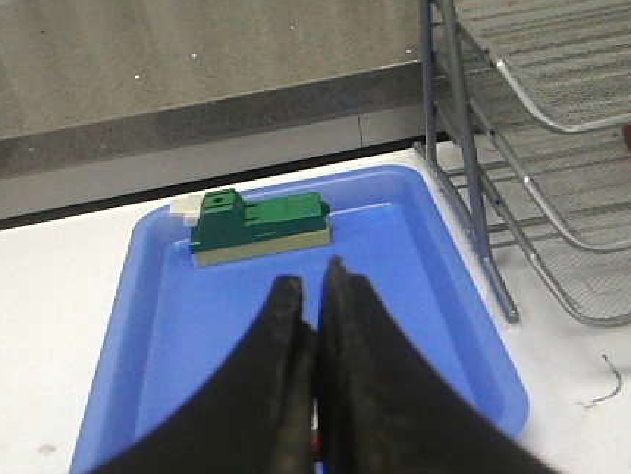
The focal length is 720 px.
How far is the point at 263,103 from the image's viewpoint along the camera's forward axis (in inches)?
27.63

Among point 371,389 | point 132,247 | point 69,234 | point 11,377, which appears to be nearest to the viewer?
point 371,389

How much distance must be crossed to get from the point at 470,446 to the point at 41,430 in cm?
47.7

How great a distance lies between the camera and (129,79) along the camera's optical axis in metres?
0.782

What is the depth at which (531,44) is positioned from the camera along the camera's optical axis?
522 millimetres

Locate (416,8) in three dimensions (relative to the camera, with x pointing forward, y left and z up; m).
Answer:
(0.843, -0.121, 0.275)

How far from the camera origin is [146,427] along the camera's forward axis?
478 mm

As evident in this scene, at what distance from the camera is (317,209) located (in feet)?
2.009

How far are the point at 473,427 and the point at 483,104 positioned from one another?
17.56 inches

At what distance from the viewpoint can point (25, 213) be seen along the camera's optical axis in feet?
2.425

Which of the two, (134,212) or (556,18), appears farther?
(134,212)

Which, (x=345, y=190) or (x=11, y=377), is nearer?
(x=11, y=377)

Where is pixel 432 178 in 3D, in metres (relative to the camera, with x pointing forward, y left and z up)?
(0.680, -0.111, 0.056)

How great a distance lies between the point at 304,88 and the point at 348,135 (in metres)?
0.072

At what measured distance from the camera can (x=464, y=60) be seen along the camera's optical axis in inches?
19.79

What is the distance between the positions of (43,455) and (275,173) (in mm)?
364

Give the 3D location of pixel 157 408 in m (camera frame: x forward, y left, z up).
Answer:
(0.491, 0.104, -0.112)

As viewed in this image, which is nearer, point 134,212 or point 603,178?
point 603,178

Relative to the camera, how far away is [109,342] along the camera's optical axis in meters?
0.514

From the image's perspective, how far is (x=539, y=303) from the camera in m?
0.520

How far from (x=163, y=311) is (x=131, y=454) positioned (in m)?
0.518

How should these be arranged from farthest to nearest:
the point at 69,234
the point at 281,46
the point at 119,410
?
the point at 281,46 → the point at 69,234 → the point at 119,410

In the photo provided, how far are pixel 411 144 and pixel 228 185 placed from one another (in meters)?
0.198
